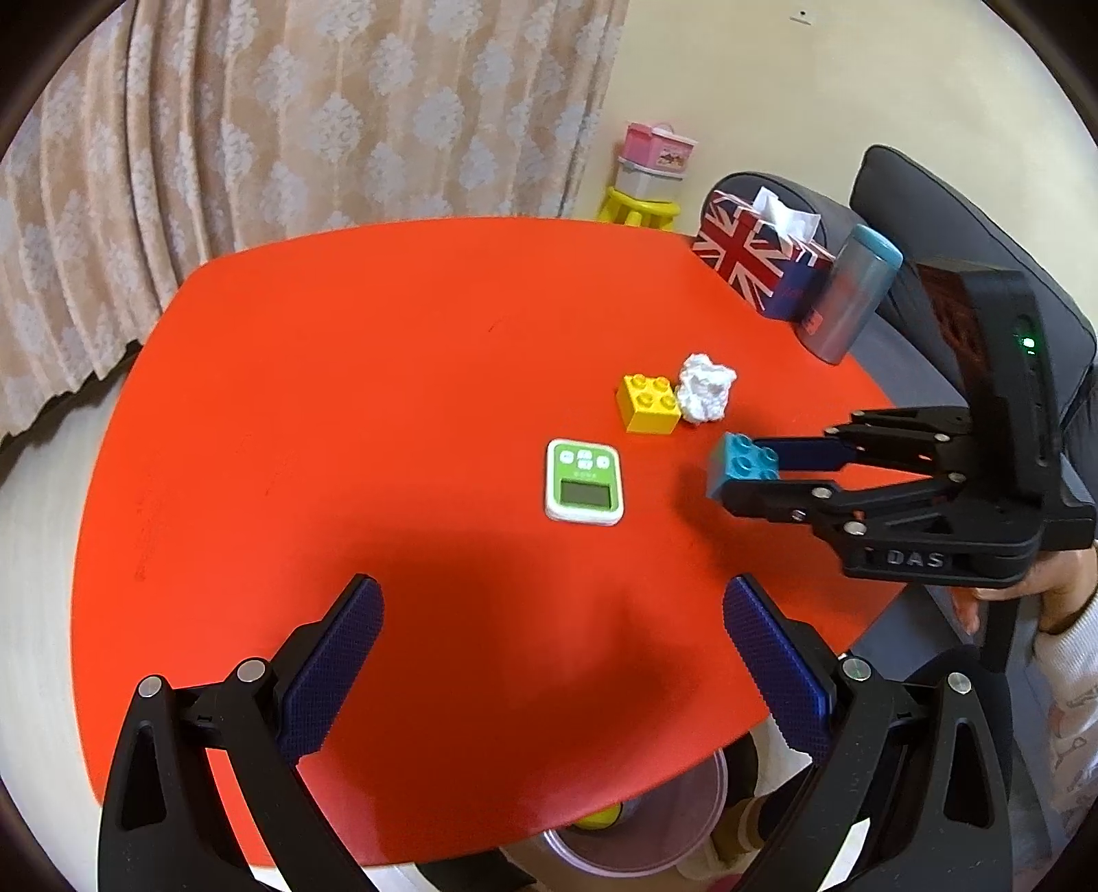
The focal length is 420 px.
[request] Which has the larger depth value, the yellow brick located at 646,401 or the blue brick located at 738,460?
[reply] yellow brick
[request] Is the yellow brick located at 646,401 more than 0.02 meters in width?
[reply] Yes.
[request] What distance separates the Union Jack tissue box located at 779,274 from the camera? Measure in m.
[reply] 0.374
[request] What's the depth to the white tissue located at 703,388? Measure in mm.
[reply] 256
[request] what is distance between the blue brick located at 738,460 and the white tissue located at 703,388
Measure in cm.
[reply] 9.0
